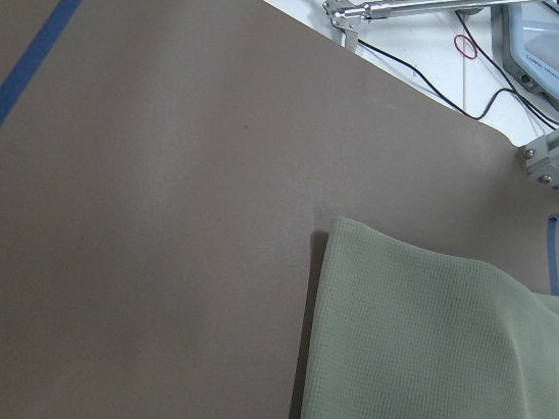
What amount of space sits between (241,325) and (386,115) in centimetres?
20.7

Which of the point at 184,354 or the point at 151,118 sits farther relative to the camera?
the point at 151,118

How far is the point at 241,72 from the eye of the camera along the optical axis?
31.6 cm

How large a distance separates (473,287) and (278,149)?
0.530 feet

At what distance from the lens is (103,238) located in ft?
0.762

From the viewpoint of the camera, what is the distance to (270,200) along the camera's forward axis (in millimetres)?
287

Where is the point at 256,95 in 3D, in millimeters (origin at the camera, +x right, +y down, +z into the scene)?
(-15, -75, 315)

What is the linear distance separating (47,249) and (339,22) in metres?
0.427

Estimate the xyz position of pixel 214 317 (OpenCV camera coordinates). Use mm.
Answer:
(-33, 55, 241)

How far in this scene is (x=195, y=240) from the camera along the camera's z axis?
254mm

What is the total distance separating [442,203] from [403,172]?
39mm

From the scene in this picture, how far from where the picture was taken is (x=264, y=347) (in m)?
0.247

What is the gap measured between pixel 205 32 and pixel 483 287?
0.253m

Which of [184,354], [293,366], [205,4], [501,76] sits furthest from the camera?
[501,76]

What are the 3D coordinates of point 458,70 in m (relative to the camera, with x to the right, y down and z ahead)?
(0.241, -0.186, 0.643)

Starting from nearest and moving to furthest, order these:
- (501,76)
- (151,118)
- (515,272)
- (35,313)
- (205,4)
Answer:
(35,313) < (151,118) < (205,4) < (515,272) < (501,76)

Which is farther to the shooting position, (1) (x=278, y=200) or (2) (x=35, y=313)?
(1) (x=278, y=200)

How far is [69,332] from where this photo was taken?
208 millimetres

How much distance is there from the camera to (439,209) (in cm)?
35.3

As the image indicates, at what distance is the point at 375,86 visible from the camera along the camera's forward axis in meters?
0.375

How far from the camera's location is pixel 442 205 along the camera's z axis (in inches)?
14.01

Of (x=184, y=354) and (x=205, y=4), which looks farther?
(x=205, y=4)

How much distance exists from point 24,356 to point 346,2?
0.494 meters
